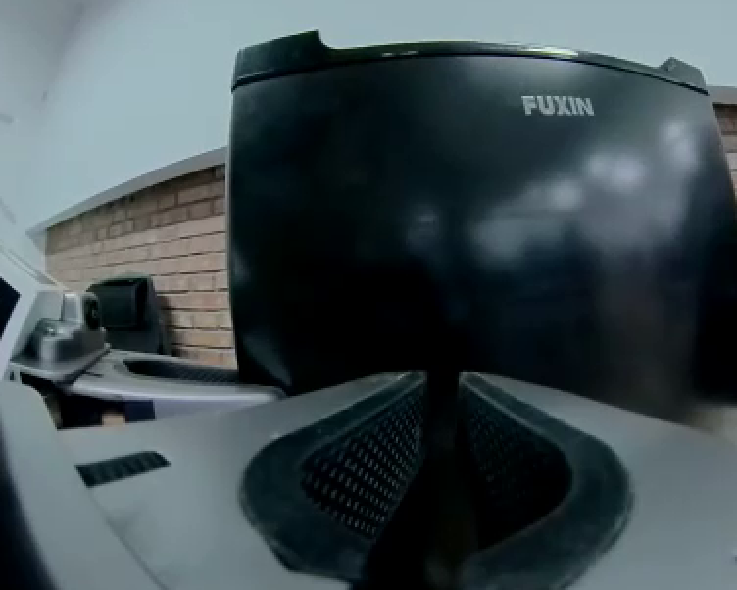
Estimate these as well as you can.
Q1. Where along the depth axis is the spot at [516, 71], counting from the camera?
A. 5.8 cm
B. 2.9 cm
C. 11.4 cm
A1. C

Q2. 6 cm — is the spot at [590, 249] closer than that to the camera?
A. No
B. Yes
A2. A

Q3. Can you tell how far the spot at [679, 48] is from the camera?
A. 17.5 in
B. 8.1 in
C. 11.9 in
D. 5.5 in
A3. C

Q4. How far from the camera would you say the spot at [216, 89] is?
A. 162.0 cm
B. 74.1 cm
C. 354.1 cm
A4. B

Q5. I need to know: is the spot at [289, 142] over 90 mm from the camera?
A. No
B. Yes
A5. B

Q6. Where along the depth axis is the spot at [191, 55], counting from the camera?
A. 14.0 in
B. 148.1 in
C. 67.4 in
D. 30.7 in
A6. D

